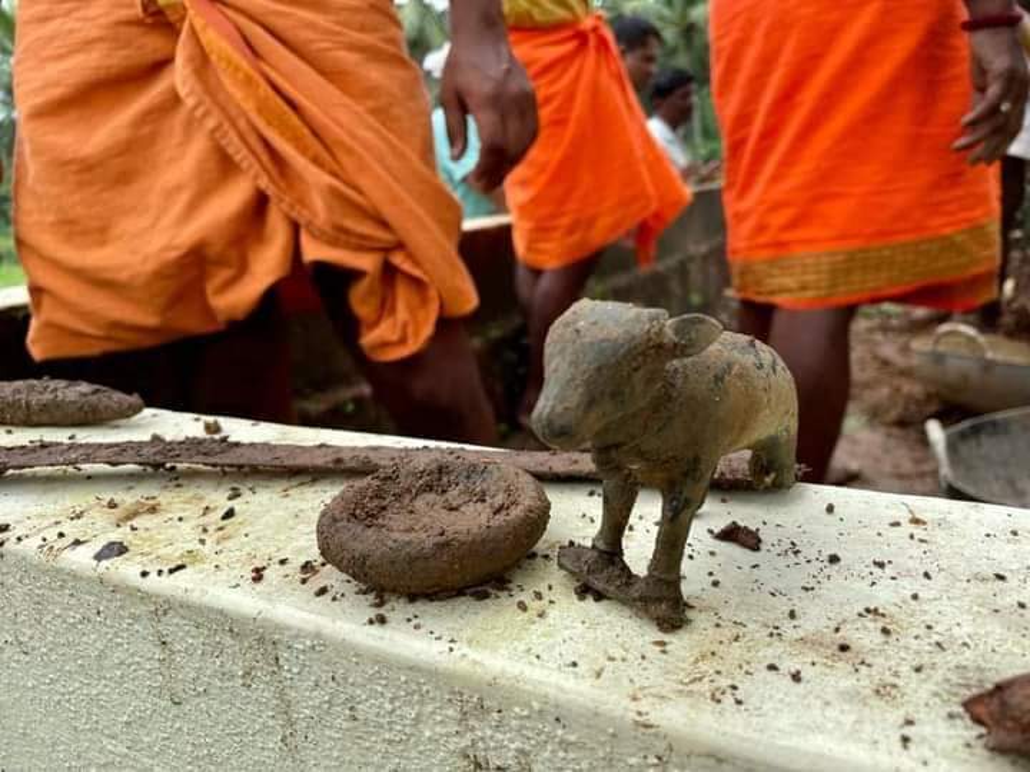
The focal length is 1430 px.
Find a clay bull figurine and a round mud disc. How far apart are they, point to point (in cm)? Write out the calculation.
Clay bull figurine: at (661, 429), depth ≈ 48.4 cm
Round mud disc: at (432, 523), depth ≈ 53.1 cm
Difference across the image ≈ 8.8 cm
Depth difference = 53.1 − 48.4 = 4.7 cm
Straight-line distance = √(difference across the image² + depth difference²) = √(8.8² + 4.7²) = 10.0 cm
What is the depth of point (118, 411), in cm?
67.5
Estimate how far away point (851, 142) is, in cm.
74.1
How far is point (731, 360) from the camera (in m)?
0.496
